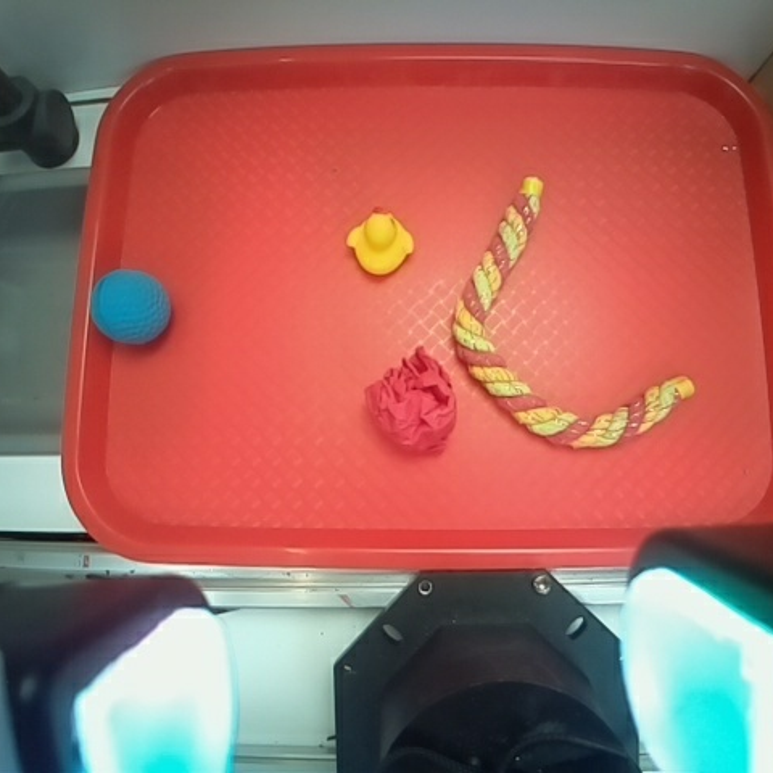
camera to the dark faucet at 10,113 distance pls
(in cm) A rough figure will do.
Somewhere near 28cm.
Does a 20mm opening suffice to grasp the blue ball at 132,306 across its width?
No
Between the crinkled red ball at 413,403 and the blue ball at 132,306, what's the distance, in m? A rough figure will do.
Roughly 0.16m.
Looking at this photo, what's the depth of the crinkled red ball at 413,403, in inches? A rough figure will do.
10in or so.
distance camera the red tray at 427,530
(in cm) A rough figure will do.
That's 28cm.
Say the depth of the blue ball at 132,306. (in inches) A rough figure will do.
The blue ball at 132,306 sits about 11in away.
